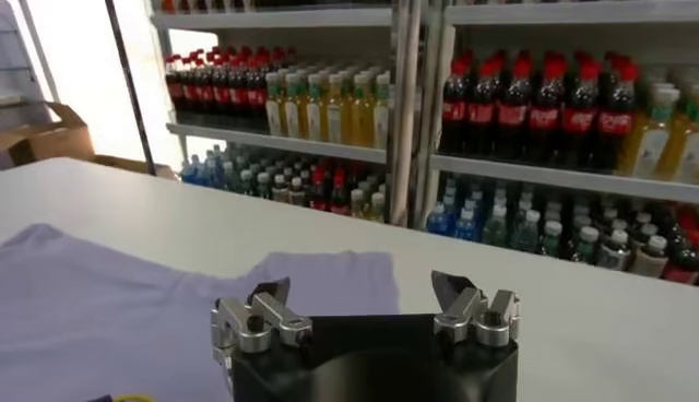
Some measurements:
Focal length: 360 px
(1) Is point (526, 262) more than 20 cm from where the picture was taken?
Solution: yes
(2) Is the cloth at (131, 290) more than 80 cm from where the picture was taken?
Solution: no
(3) Is point (318, 291) more than 20 cm from where the picture was taken?
Solution: yes
(4) Is point (153, 244) more than 70 cm from where the picture was taken?
Solution: no
(5) Is point (461, 224) more than 200 cm from where the picture was taken?
Solution: no
